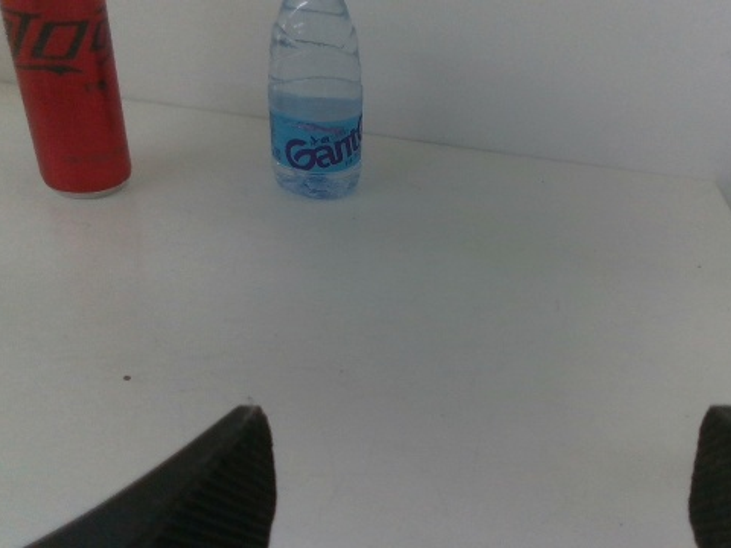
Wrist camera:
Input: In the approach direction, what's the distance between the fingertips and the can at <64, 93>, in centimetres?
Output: About 33.8 centimetres, forward only.
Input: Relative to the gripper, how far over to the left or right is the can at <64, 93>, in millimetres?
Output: Best guess: 244 millimetres left.
